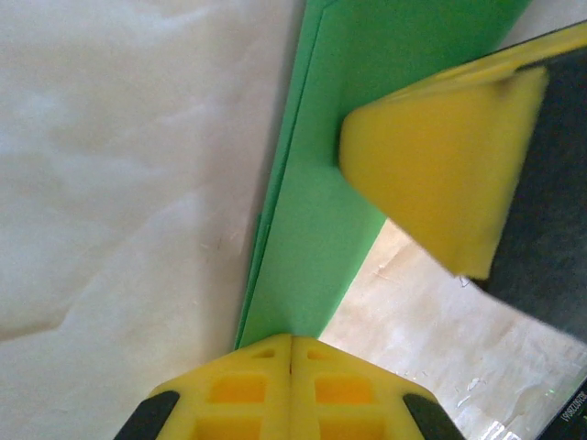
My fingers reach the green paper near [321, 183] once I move 0.7 centimeters to the right, 4.4 centimeters up and 0.9 centimeters forward.
